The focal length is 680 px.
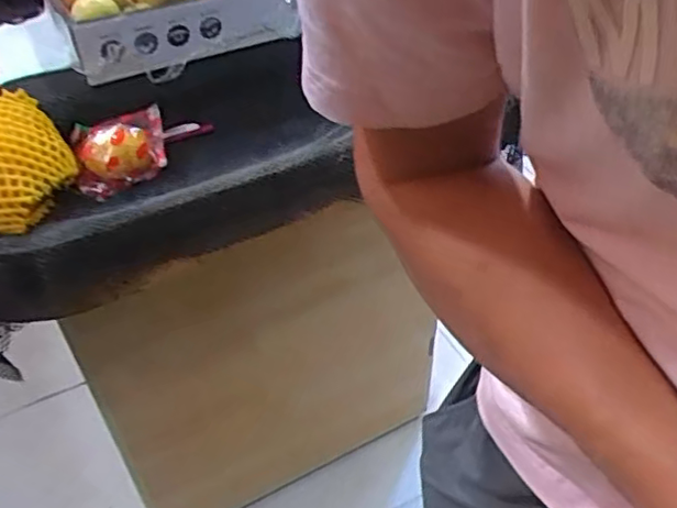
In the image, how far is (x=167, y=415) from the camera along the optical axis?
1.125m

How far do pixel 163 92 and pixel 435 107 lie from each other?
551 mm

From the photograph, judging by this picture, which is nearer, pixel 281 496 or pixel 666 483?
pixel 666 483

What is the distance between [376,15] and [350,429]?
1229mm

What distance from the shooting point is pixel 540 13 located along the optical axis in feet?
0.679

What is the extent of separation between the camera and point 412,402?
144.2cm

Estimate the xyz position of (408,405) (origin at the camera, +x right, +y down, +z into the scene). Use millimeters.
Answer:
(148, 320, 1437)

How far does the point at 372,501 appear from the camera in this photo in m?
1.380

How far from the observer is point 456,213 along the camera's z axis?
357mm

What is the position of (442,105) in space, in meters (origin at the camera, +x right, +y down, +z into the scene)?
(0.048, -0.069, 0.313)

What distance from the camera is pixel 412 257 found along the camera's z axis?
14.52 inches

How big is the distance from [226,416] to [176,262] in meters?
0.528

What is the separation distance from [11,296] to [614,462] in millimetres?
611

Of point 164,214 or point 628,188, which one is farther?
point 164,214

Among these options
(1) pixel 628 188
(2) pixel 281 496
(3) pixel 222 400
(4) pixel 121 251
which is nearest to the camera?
(1) pixel 628 188

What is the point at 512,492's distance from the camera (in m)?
0.492

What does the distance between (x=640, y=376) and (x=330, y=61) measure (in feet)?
0.662

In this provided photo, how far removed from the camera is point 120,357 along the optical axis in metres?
1.023

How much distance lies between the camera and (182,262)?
77.2cm

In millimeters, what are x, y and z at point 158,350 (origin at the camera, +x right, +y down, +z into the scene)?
(-278, 149, 1050)

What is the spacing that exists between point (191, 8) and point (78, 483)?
119.6cm

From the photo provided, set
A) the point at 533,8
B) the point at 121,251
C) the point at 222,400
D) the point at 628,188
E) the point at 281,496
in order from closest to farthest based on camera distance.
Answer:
the point at 533,8 → the point at 628,188 → the point at 121,251 → the point at 222,400 → the point at 281,496
